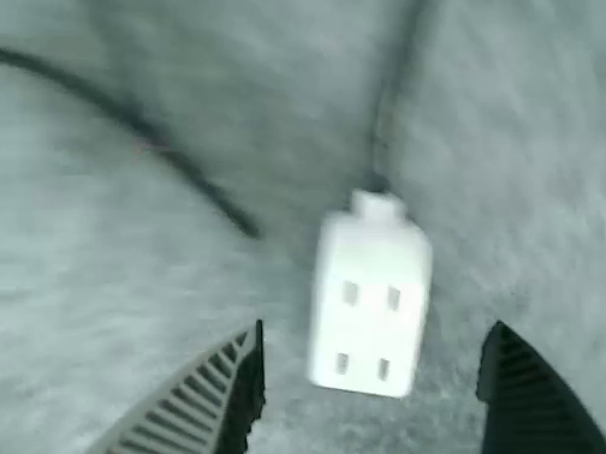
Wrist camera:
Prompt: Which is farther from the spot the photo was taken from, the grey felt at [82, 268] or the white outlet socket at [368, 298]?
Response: The grey felt

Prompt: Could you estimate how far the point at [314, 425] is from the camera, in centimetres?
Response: 18.4 cm

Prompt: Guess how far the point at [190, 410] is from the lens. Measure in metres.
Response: 0.094 m

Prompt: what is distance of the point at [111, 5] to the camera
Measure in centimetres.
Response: 15.4 cm

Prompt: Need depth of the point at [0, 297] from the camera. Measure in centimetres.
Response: 18.4 cm

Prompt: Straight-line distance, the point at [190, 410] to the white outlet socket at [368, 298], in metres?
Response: 0.067 m

